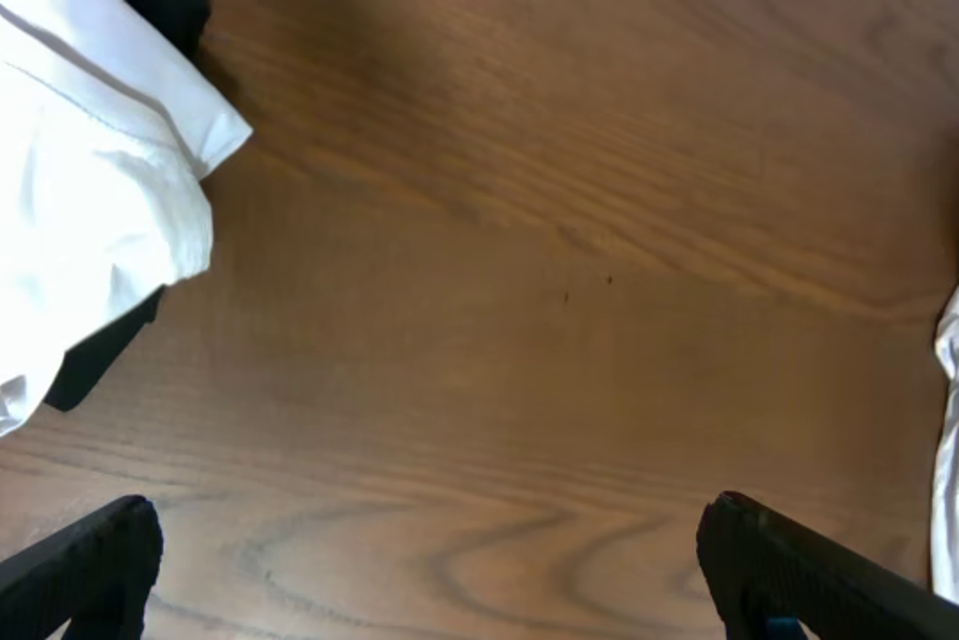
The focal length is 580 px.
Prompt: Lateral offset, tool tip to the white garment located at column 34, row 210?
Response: Just about 14.8 centimetres to the left.

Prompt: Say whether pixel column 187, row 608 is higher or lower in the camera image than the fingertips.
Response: In the camera image, pixel column 187, row 608 appears lower than the fingertips.

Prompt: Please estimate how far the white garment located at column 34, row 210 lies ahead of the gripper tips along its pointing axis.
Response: Looks like 13.8 centimetres.

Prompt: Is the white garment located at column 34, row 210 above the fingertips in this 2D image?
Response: Yes.

